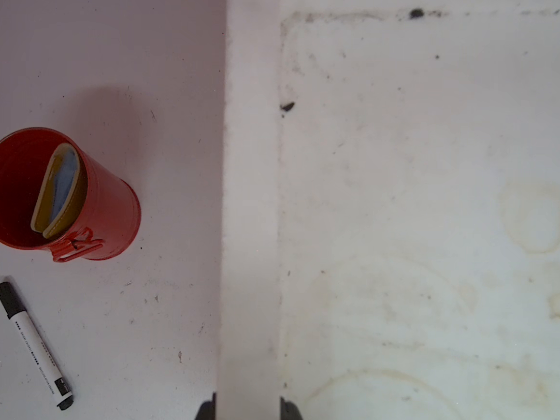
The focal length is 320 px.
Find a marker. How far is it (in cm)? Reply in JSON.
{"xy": [6, 292], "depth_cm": 35.7}
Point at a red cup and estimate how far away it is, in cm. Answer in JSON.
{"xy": [99, 235], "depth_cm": 29.3}
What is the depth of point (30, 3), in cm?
41.2
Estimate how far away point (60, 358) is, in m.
0.35
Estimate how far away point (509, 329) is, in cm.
11.5
